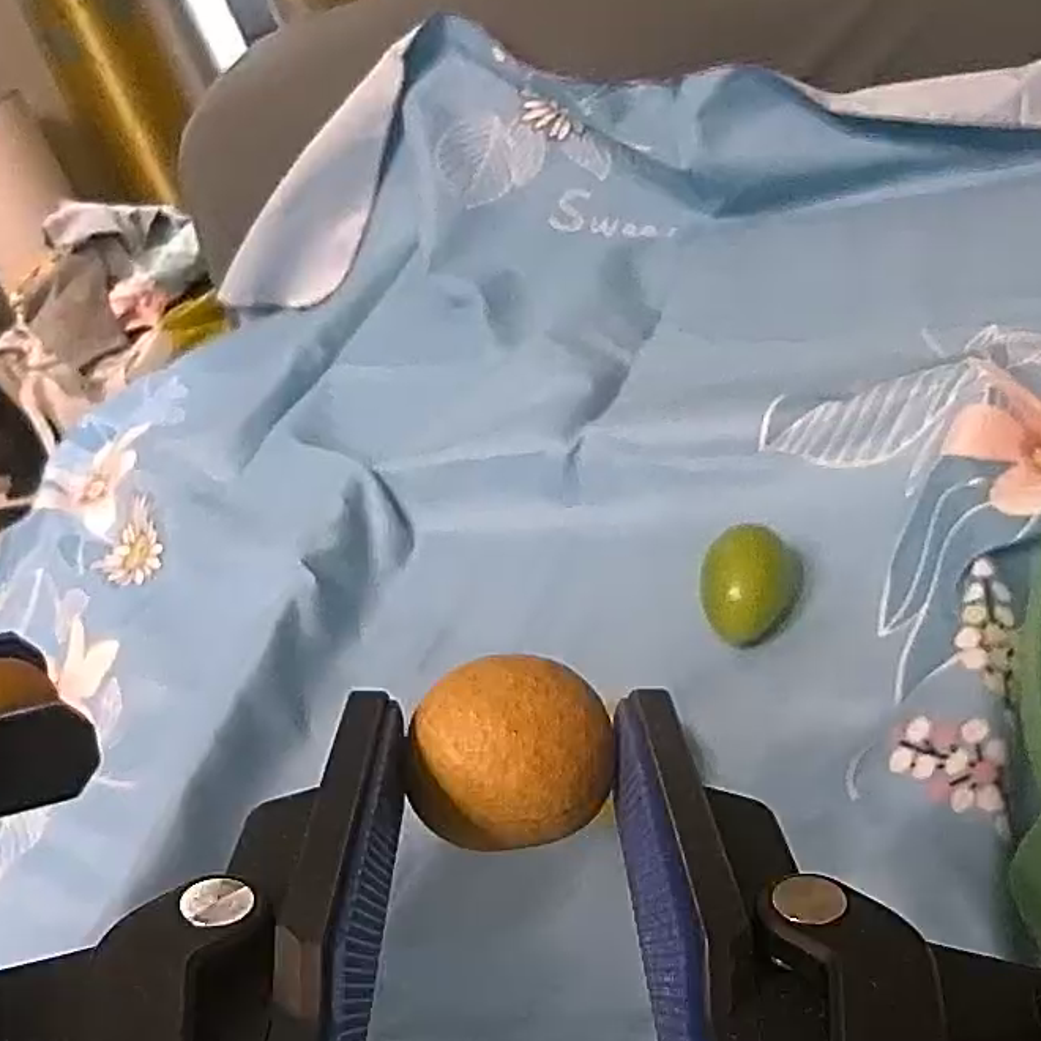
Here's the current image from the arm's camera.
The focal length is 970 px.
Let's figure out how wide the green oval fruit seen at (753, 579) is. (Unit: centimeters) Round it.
4 centimeters
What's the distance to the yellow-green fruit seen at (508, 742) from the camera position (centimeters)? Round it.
11 centimeters
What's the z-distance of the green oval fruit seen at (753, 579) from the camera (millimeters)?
331 millimeters
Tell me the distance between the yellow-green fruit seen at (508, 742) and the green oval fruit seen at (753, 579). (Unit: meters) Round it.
0.24 meters
